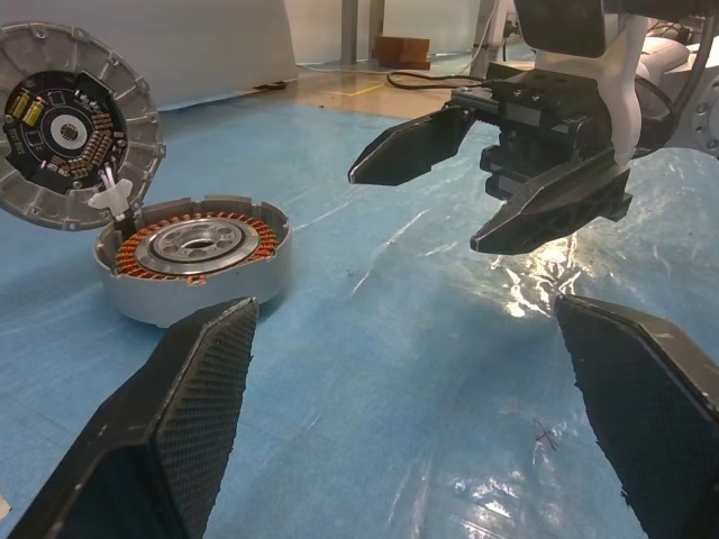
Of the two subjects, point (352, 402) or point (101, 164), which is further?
point (101, 164)

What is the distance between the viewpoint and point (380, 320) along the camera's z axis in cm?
22.0

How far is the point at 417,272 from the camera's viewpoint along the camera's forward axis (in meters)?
0.261

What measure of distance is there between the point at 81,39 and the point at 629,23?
0.233 m

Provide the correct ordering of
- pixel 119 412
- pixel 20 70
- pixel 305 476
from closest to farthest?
pixel 119 412, pixel 305 476, pixel 20 70

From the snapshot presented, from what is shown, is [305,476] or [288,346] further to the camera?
[288,346]

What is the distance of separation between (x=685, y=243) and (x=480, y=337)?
0.198m

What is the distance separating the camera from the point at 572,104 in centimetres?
18.3

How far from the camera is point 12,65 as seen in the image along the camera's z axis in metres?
0.186

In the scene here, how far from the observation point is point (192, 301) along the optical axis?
19.1 centimetres

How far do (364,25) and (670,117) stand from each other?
1.031 m

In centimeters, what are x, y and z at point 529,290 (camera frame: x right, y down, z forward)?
(9.4, 1.0, 24.7)

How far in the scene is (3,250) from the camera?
27.1 centimetres

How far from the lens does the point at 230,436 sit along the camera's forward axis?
8.7 cm

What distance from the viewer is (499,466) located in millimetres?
151

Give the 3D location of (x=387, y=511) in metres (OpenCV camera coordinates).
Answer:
(0.008, 0.074, 0.136)

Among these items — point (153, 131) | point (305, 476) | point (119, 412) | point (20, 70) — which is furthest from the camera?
point (153, 131)

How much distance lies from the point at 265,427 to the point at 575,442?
0.370ft

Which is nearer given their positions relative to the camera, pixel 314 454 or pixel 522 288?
pixel 314 454

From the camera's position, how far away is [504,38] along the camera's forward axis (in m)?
0.909

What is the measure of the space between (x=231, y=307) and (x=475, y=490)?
0.104 m

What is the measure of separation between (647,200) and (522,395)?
0.283 meters

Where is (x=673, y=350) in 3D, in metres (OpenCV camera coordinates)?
(0.050, 0.012, 0.070)
